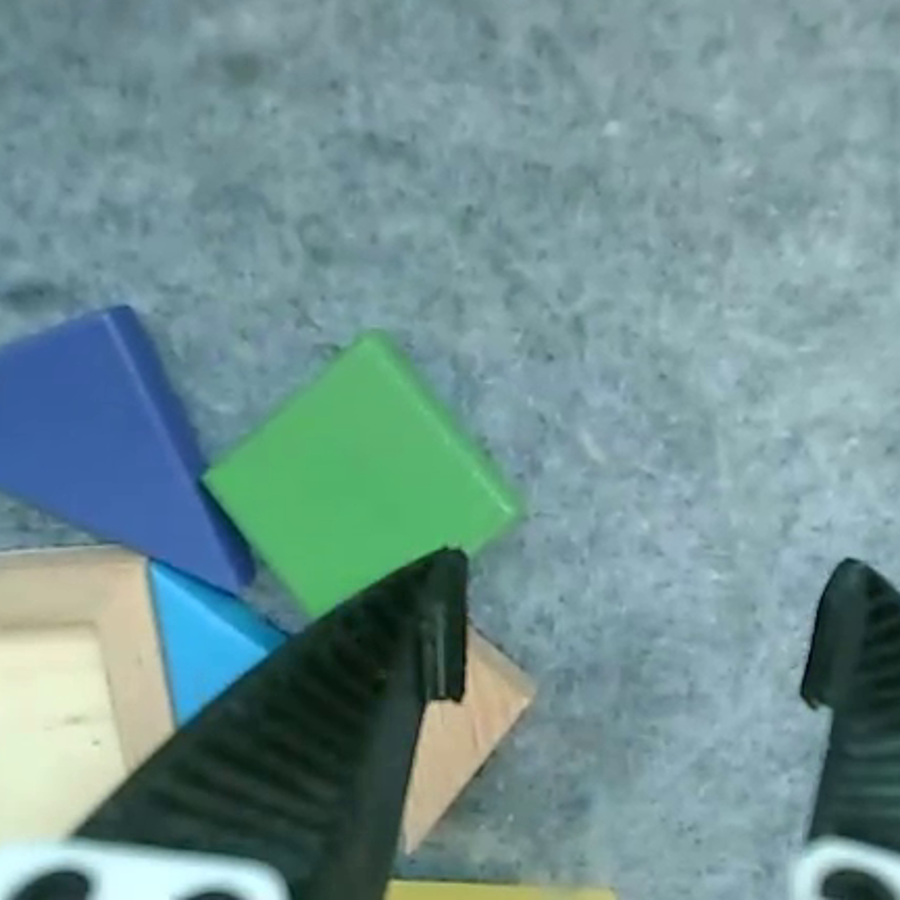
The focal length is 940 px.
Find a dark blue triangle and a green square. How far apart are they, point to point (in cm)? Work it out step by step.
Dark blue triangle: at (53, 430), depth: about 14.0 cm
Green square: at (355, 473), depth: about 13.7 cm
Difference in the image plane: about 4.6 cm
Depth difference = 14.0 - 13.7 = 0.3 cm
Distance = sqrt(difference in the image plane^2 + depth difference^2) = sqrt(4.6^2 + 0.3^2) = 4.6 cm
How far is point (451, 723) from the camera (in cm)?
14.5
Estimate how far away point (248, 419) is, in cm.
14.8
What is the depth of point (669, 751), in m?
0.155
